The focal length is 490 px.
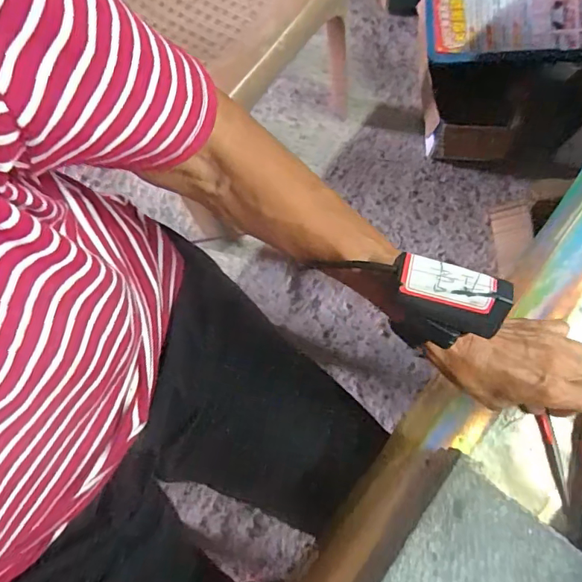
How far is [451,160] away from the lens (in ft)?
3.19

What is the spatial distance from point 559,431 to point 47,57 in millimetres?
390

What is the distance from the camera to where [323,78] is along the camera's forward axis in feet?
3.35

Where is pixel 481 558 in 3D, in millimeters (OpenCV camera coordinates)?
(120, 167, 301)

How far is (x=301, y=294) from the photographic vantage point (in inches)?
37.41

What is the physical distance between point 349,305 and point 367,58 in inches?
20.75

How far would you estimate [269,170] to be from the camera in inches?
11.51

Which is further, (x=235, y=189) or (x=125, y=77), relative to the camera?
(x=235, y=189)

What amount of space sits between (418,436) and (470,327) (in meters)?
0.15

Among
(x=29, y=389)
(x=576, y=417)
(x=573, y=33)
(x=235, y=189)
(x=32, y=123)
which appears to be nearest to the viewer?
(x=32, y=123)

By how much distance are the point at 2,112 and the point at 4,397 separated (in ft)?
0.43

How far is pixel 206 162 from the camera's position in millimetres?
288

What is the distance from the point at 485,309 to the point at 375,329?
65.6 centimetres

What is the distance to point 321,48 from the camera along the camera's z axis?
3.365ft

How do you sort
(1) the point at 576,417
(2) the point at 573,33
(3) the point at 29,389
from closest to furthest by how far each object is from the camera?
(3) the point at 29,389
(1) the point at 576,417
(2) the point at 573,33

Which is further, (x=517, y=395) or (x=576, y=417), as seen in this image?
(x=576, y=417)

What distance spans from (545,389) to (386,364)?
1.994 ft

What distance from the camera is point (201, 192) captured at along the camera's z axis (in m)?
0.31

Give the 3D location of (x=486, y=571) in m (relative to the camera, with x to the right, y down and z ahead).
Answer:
(0.123, 0.174, 0.300)

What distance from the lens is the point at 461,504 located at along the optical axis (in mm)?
307

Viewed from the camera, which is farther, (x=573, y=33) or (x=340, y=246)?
(x=573, y=33)

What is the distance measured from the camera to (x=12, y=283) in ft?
0.76

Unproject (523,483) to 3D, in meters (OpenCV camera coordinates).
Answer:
(0.177, 0.145, 0.360)
